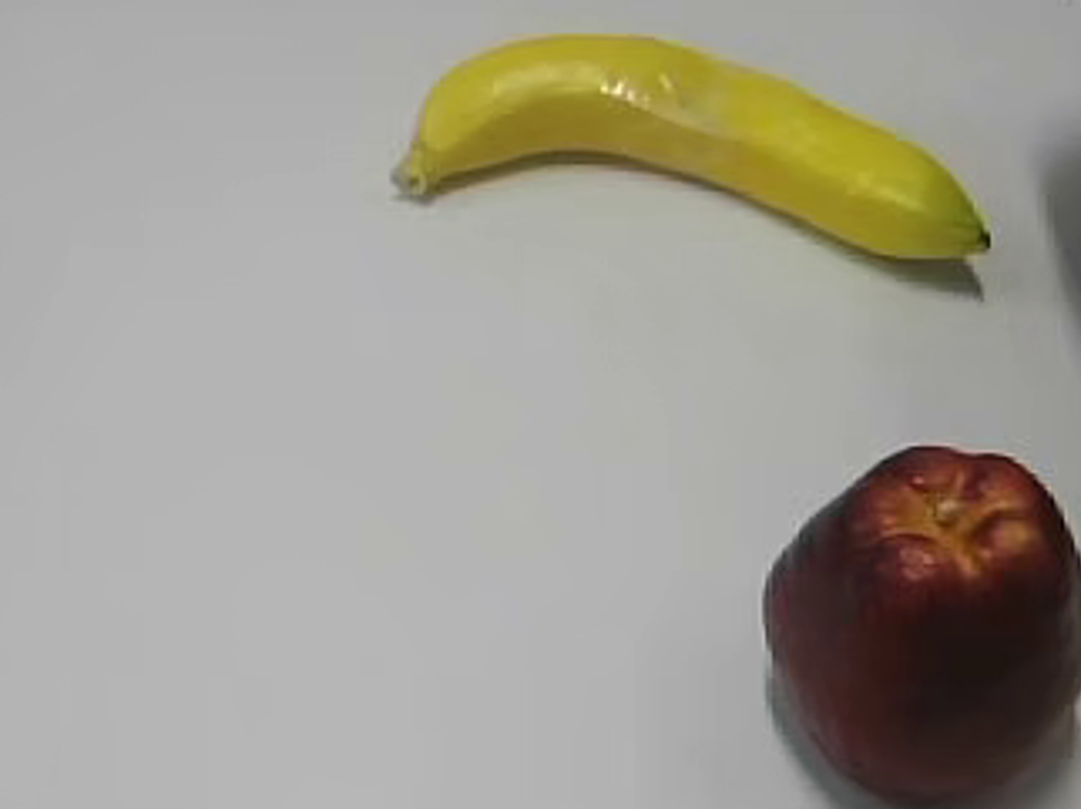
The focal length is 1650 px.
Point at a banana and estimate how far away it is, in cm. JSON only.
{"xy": [693, 132], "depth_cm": 50.7}
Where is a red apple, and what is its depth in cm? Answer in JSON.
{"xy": [928, 619], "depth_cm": 33.3}
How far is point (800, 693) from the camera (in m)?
0.365
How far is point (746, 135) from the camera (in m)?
0.500
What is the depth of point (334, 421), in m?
0.464
